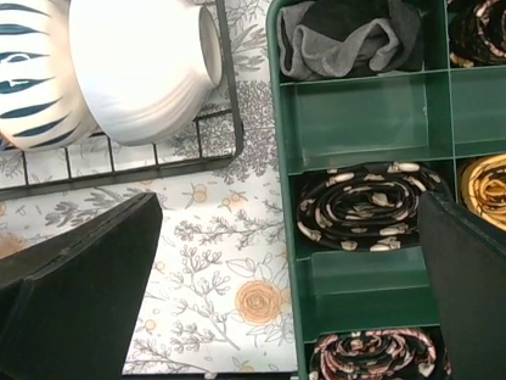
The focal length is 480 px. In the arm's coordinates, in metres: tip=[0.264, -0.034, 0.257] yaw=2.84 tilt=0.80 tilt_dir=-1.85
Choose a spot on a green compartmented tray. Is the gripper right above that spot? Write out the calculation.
Green compartmented tray: pixel (281, 150)
Where the gripper would land: (300, 144)
Offset right in the image ≈ -0.010 m
Offset up in the image ≈ 0.002 m
Image right, in the arm's axes = (cos(yaw), sin(yaw)) = (cos(2.84), sin(2.84)) = (-0.955, 0.297)
Image up, in the arm's axes = (-sin(yaw), cos(yaw)) = (-0.297, -0.955)
Move = offset right × image right + offset up × image up = -0.010 × (-0.955, 0.297) + 0.002 × (-0.297, -0.955) = (0.009, -0.005) m
Goal = tip + move = (0.264, -0.034) + (0.009, -0.005) = (0.273, -0.039) m
Distance to move = √(0.009² + (-0.005)²) = 0.010 m
Lined up (within 0.02 m)? 0.010 < 0.02, so yes
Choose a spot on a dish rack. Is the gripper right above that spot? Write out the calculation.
Dish rack: pixel (86, 177)
Where the gripper would land: (300, 144)
Offset right in the image ≈ -0.168 m
Offset up in the image ≈ -0.024 m
Image right, in the arm's axes = (cos(yaw), sin(yaw)) = (cos(2.84), sin(2.84)) = (-0.955, 0.297)
Image up, in the arm's axes = (-sin(yaw), cos(yaw)) = (-0.297, -0.955)
Move = offset right × image right + offset up × image up = -0.168 × (-0.955, 0.297) + (-0.024) × (-0.297, -0.955) = (0.168, -0.027) m
Goal = tip + move = (0.264, -0.034) + (0.168, -0.027) = (0.432, -0.061) m
Distance to move = √(0.168² + (-0.027)²) = 0.170 m
Lined up (within 0.02 m)? 0.170 ≥ 0.02, so no
